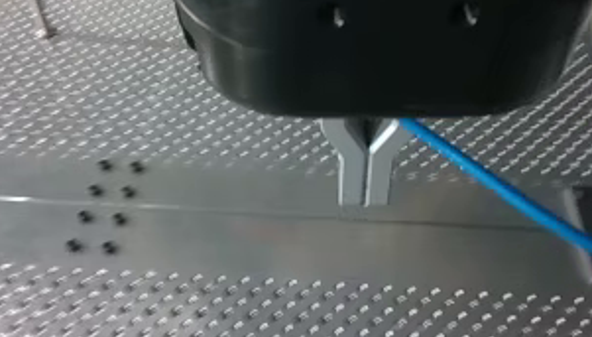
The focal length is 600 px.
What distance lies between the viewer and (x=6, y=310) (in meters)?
0.48

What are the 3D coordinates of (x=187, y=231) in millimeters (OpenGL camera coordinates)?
(-96, -56, -535)

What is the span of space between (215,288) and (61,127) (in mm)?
250

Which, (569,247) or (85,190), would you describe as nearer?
(569,247)

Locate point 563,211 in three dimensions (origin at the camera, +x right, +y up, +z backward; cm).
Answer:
(25.0, -4.1, -55.2)

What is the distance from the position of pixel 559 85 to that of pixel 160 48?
458mm

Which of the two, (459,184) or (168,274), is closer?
(168,274)

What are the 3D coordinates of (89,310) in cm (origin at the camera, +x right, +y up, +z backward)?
(-16.4, -11.2, -48.5)

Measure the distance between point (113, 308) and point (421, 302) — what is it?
0.25 metres

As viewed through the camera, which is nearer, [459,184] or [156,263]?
[156,263]

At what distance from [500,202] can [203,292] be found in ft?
0.93

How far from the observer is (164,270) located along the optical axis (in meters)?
0.51

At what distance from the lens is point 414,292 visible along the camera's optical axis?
1.630 ft

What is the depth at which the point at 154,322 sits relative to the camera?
47.9cm

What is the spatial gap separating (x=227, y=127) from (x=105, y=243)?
0.561 ft

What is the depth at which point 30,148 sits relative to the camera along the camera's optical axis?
596 mm

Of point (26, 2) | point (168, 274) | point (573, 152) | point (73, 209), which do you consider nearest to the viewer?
point (168, 274)

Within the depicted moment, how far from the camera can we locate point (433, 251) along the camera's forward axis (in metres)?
0.52

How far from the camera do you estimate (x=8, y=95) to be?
64.4cm

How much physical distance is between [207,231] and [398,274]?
0.17 metres

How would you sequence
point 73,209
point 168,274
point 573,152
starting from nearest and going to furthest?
1. point 168,274
2. point 73,209
3. point 573,152

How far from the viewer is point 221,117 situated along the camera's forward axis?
2.057 feet

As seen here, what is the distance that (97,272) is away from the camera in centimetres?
50.8
